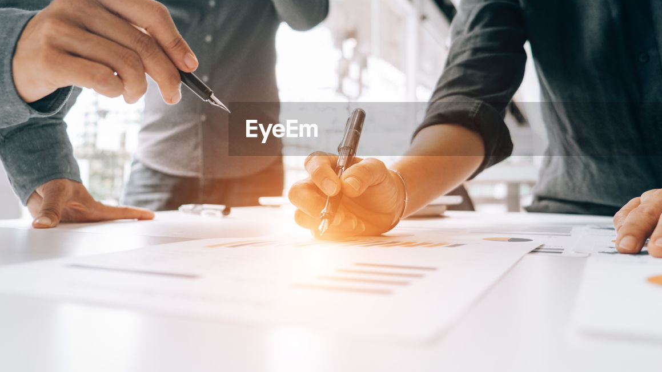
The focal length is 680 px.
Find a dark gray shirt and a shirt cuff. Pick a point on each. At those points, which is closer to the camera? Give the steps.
Dark gray shirt: at (218, 28), depth ≈ 135.5 cm
Shirt cuff: at (473, 122), depth ≈ 92.6 cm
Compare the depths: 92.6 < 135.5
Closer: shirt cuff
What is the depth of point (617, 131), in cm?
101.1
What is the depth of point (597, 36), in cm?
101.4
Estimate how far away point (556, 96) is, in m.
1.062
